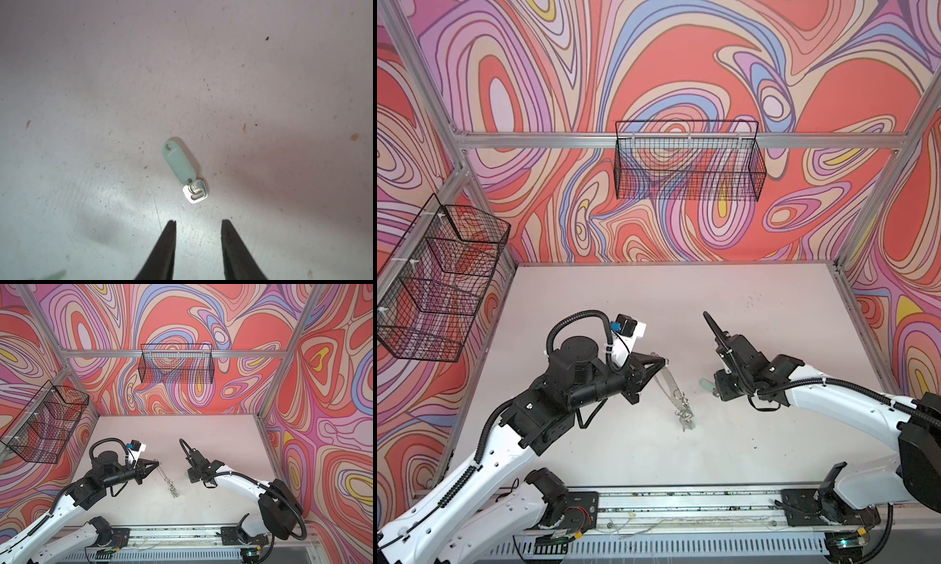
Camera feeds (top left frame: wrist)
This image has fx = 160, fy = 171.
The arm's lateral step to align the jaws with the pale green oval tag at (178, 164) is 2 cm to the left.
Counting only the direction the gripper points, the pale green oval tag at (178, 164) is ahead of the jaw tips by 8 cm.
